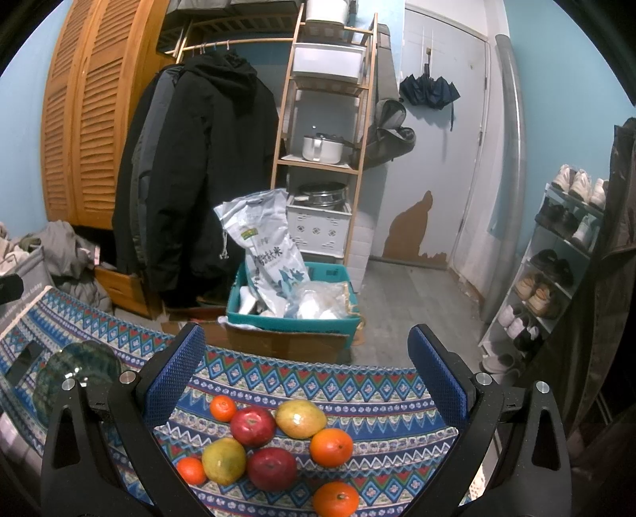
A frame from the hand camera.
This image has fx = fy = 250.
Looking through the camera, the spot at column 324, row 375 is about 16.7 inches away.
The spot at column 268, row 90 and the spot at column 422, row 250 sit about 59.5 inches from each other.
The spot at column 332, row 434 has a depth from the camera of 11.5 inches.
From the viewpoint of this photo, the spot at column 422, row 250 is 68.1 inches away.
